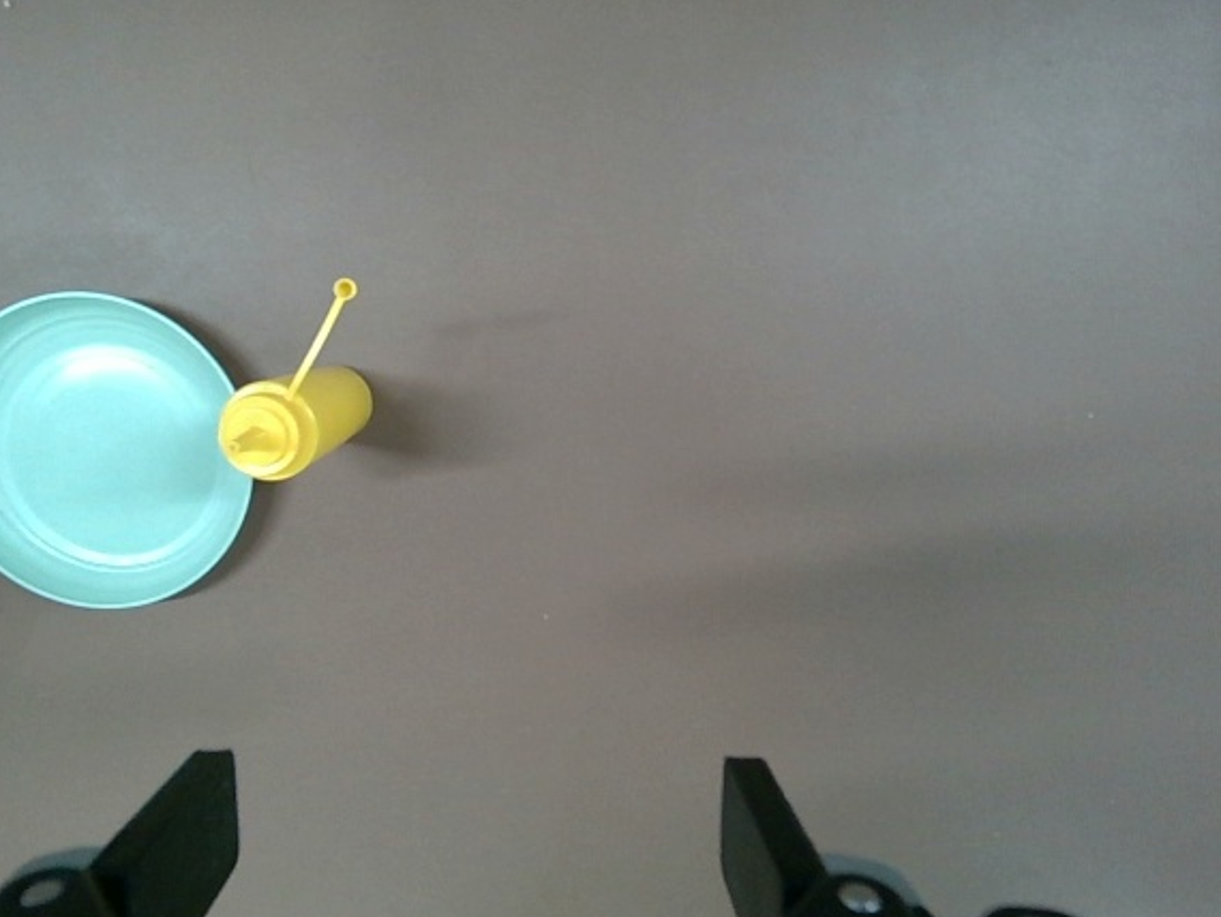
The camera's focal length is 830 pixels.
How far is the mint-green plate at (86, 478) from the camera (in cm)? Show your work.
Actual size: about 19.8 cm
Opposite edges: (56, 293), (119, 606)
Size in pixels = sqrt((119 - 56)^2 + (606 - 293)^2) = 319 px
Distance from the camera = focal length * actual size / size in pixels = 830 * 19.8 / 319 = 51.5 cm
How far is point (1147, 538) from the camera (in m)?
0.55
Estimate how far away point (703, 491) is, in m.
0.54
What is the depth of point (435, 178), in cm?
50.5
